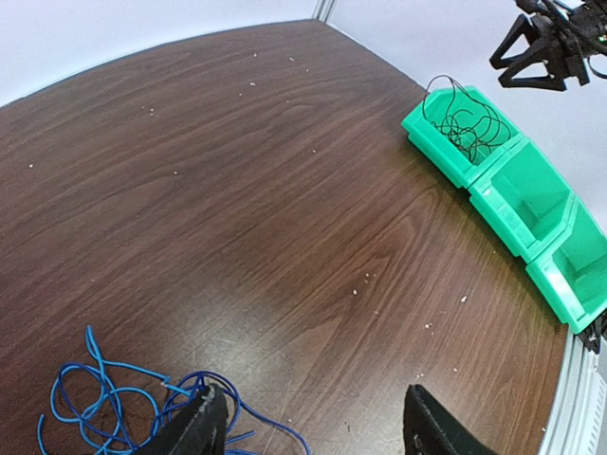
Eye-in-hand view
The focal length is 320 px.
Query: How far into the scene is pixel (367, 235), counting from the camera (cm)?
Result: about 29.9 centimetres
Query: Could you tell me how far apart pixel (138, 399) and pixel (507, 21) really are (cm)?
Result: about 72.0 centimetres
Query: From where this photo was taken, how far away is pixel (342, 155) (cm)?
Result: about 35.0 centimetres
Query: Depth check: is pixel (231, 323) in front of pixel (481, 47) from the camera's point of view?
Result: yep
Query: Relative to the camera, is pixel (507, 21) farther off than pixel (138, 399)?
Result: yep
